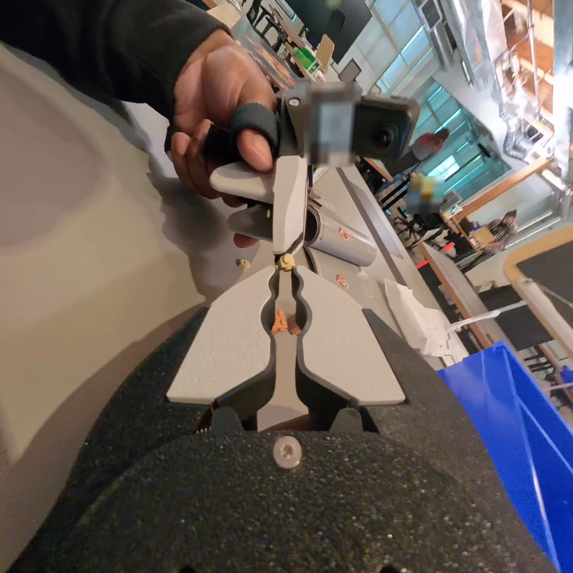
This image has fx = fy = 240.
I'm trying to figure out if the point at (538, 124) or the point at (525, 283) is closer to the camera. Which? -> the point at (525, 283)
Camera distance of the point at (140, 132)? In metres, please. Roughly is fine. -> 0.23 m
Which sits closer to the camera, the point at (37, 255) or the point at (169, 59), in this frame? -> the point at (37, 255)
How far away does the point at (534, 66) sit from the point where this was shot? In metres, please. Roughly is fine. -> 3.91 m
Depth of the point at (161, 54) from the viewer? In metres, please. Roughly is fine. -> 0.18 m
